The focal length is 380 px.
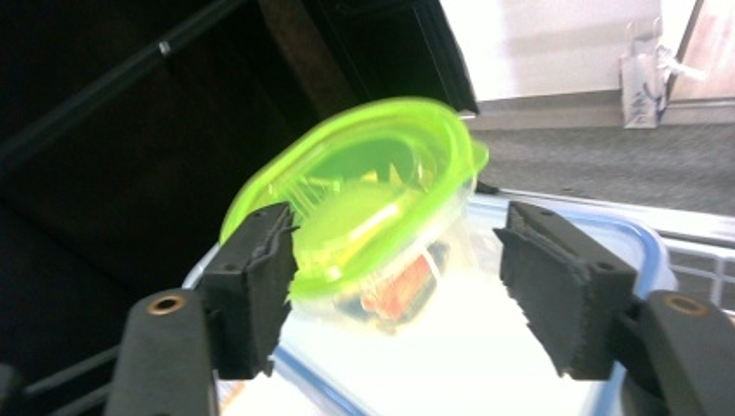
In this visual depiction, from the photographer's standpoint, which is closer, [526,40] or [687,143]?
[687,143]

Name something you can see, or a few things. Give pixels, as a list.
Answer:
- green-lidded tub (364, 208)

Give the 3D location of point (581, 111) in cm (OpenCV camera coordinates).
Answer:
(87.6, -39.1, 152.8)

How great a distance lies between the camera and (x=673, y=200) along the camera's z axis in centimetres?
112.8

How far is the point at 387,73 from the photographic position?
4.639 feet

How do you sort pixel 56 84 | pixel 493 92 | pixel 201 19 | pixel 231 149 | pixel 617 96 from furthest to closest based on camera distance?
pixel 493 92 → pixel 617 96 → pixel 231 149 → pixel 201 19 → pixel 56 84

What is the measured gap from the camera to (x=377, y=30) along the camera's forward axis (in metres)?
1.283

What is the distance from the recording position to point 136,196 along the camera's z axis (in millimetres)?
1079

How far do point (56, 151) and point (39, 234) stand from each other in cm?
22.4

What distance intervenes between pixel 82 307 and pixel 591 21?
1.849 metres

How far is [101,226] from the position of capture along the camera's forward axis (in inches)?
41.19

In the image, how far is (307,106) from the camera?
144.2 centimetres

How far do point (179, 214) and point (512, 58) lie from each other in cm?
144.3

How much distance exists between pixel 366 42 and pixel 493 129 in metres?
0.775

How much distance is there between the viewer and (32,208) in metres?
0.935

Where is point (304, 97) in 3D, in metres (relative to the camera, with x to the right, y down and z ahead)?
(-0.236, -0.414, 1.421)

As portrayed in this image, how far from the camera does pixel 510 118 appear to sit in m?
1.741

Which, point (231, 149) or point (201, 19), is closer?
point (201, 19)
